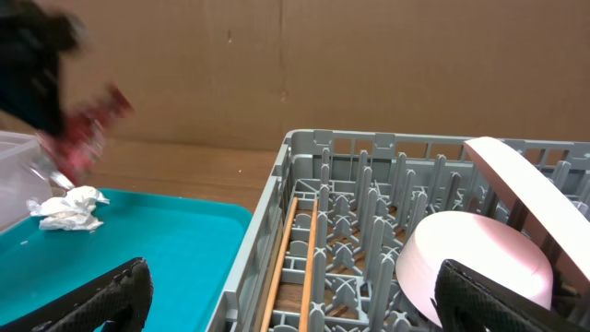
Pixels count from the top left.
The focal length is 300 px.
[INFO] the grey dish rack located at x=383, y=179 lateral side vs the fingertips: right
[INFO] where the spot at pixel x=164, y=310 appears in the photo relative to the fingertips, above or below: below
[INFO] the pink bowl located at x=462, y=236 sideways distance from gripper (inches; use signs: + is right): 5.6
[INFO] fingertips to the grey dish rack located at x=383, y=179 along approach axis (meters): 0.360
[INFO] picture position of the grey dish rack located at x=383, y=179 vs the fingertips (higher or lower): higher
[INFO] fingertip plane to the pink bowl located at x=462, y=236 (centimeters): 13.3
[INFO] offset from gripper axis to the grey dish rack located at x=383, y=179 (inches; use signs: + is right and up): 5.7, -5.9
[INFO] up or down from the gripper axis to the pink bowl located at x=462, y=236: down
